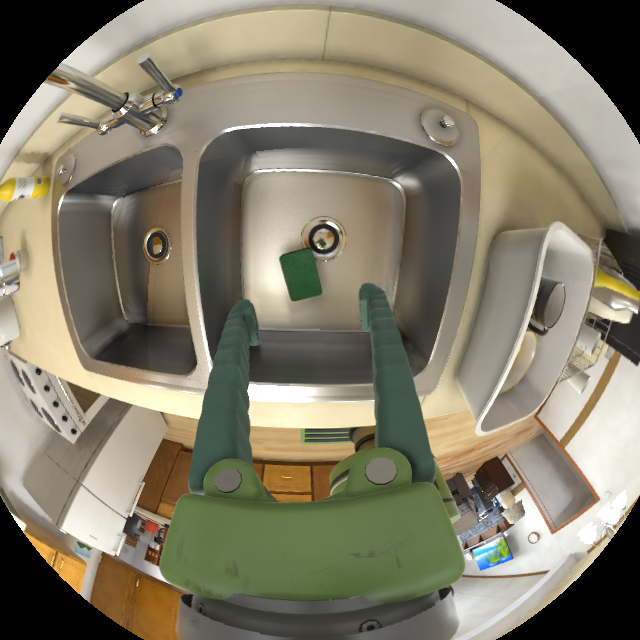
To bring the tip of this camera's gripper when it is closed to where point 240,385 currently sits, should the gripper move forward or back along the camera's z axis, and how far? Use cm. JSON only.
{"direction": "back", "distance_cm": 12.1}

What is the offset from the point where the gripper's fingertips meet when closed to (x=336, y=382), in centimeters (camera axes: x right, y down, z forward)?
(4.0, 11.3, 11.5)

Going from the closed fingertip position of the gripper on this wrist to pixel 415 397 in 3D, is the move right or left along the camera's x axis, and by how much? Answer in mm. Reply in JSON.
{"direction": "right", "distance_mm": 52}

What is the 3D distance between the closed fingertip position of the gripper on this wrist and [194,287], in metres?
0.17

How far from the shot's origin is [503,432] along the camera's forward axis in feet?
7.28

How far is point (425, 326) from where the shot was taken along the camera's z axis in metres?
0.36

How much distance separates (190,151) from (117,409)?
1.86 meters

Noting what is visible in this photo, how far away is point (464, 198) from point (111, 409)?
215.8cm

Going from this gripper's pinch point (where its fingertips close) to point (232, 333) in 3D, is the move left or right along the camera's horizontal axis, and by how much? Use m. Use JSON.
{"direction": "left", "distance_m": 0.055}

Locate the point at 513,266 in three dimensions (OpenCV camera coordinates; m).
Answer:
(0.264, -0.073, 0.212)

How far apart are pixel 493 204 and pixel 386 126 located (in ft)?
0.68

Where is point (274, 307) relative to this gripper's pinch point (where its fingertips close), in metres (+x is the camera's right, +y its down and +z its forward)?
(-0.084, -0.015, 0.232)

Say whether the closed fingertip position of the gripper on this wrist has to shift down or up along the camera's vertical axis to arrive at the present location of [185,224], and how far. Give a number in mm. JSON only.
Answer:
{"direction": "up", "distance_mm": 113}

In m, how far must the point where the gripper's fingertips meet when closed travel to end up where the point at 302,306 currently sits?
0.24

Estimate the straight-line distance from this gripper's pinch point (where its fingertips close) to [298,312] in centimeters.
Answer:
24.2

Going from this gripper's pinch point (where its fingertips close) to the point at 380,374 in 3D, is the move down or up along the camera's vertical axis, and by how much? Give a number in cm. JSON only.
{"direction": "down", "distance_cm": 3.7}

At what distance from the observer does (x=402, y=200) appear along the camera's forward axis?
389mm

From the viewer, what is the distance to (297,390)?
34.1cm

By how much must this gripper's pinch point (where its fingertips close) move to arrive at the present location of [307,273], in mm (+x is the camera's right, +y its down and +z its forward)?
(-10, -76, 176)

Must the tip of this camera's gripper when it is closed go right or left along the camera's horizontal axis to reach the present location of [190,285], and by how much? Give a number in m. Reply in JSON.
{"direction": "left", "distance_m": 0.164}
